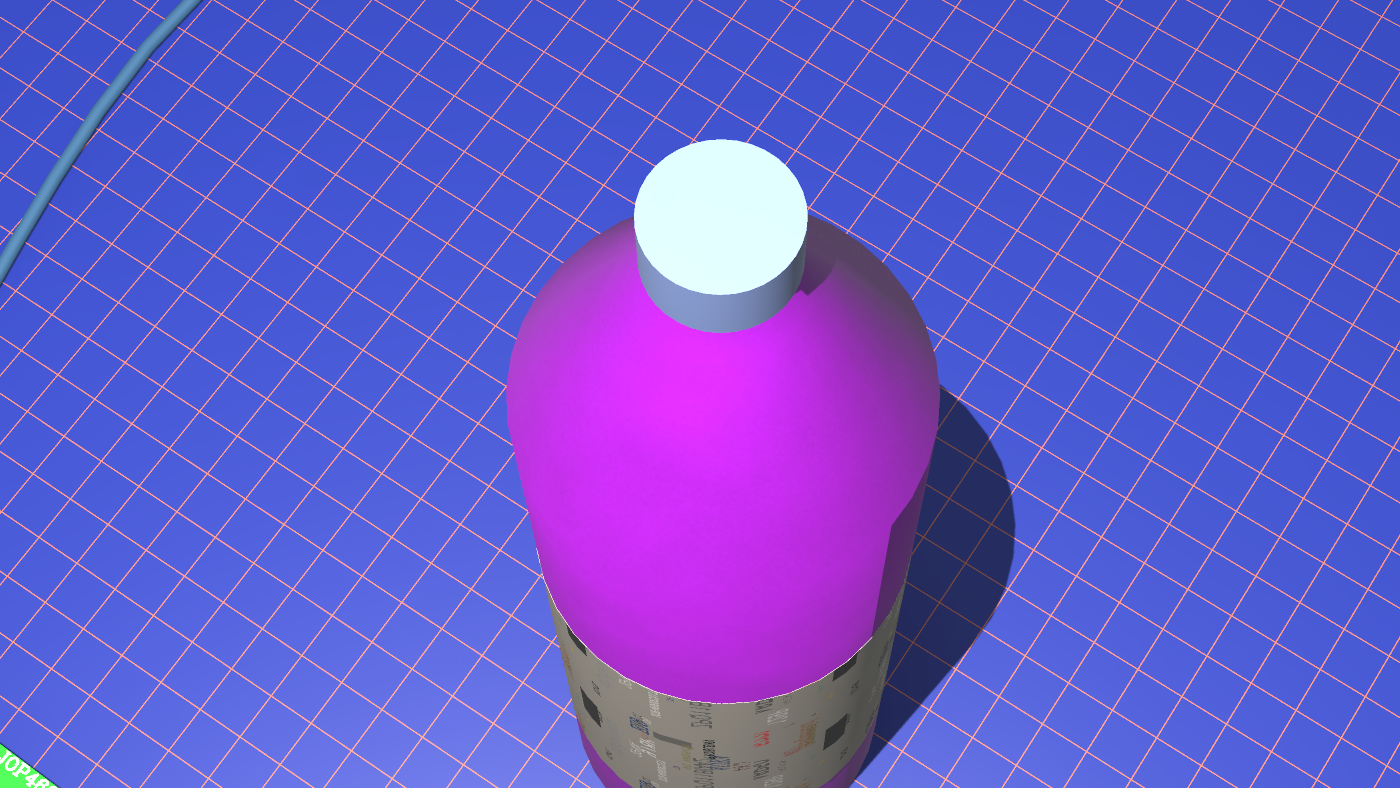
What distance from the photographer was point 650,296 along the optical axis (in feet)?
1.397

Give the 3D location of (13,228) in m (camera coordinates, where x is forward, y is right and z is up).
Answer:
(0.764, -0.218, 0.053)

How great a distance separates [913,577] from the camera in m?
0.715

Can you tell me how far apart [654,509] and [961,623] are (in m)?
0.269

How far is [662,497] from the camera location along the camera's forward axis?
456 millimetres

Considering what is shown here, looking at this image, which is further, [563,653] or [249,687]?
[249,687]

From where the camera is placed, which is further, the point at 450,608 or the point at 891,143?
the point at 891,143

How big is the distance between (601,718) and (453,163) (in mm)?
234

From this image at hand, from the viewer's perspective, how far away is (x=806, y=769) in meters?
0.620

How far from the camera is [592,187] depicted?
0.767 metres

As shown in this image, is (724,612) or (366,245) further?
(366,245)

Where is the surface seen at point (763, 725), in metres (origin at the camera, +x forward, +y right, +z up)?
(0.563, 0.015, -0.078)

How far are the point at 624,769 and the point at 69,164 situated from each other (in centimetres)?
28.3

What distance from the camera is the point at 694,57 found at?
0.785 metres

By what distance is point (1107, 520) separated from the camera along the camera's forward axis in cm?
72.1

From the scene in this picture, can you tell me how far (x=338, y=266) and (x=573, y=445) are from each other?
0.311m

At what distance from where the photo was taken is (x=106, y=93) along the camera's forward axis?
777 mm

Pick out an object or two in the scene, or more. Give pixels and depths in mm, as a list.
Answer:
- bottle (724, 477): 450 mm
